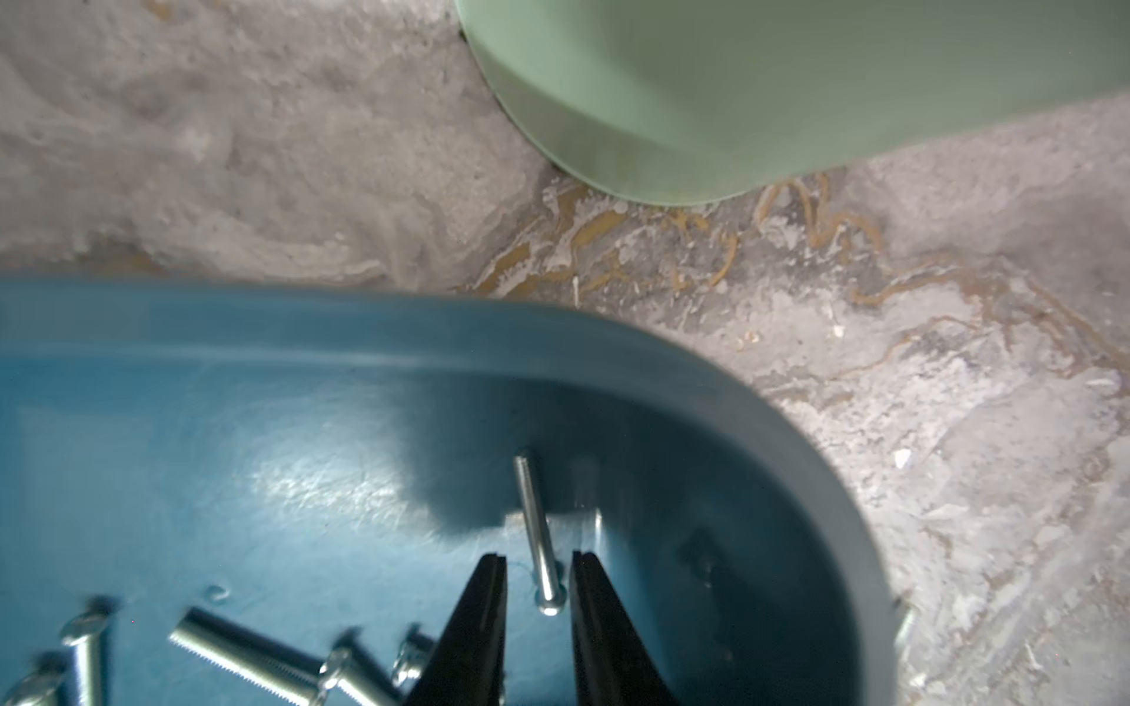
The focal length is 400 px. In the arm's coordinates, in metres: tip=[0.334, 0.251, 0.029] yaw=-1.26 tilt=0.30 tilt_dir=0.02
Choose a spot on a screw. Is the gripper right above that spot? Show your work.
Screw: at (80, 636)
Spot straight below the gripper: (543, 552)
Error right in the image: about -0.118 m
Error up in the image: about -0.021 m
Image right, in the arm's axes = (cos(yaw), sin(yaw)) = (cos(-1.26), sin(-1.26)) = (0.306, -0.952)
Image up, in the arm's axes = (-sin(yaw), cos(yaw)) = (0.952, 0.306)
Move = error right * image right + error up * image up = -0.118 * (0.306, -0.952) + (-0.021) * (0.952, 0.306) = (-0.056, 0.106) m
Target = tip + move = (0.334, 0.251) + (-0.056, 0.106) = (0.278, 0.357) m
Distance to move = sqrt((-0.056)^2 + 0.106^2) = 0.120 m
Lined up (within 0.02 m)? 0.120 >= 0.02, so no
